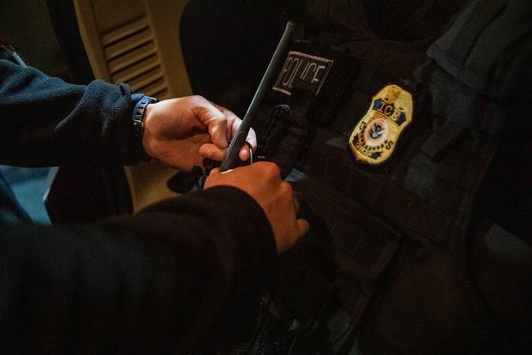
quick q: the louvered vent farther from cam than the gold badge? True or false? -> True.
The spot at pixel column 188, row 201 vs the spot at pixel column 374, row 46: is the first one nearer the camera? True or false? -> True.
From this vantage point, how far off is the spot at pixel column 334, row 56? -> 46.4 centimetres.
The spot at pixel column 374, row 46 is how far from the gold badge seen at column 382, row 125? -> 10.2 centimetres.
